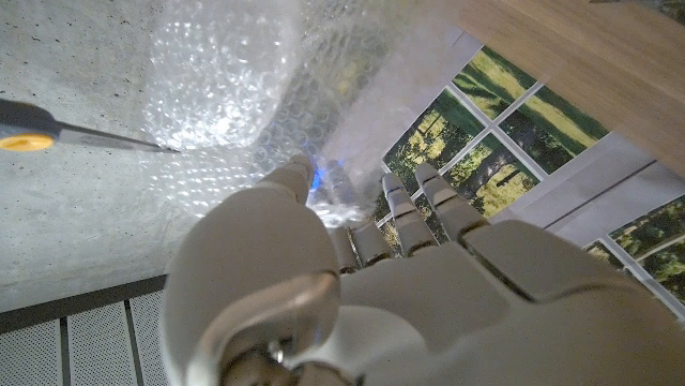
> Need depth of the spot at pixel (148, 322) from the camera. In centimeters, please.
Approximately 117.5 cm.
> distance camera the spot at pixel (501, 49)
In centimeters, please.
It's 39.0 cm away.
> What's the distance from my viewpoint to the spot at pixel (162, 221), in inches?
Its depth is about 41.3 in.
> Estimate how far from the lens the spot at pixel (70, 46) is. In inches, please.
Around 20.9 in.
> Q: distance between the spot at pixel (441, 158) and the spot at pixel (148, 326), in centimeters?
Close to 147.6 cm.
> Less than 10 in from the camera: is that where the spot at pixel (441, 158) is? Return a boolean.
False
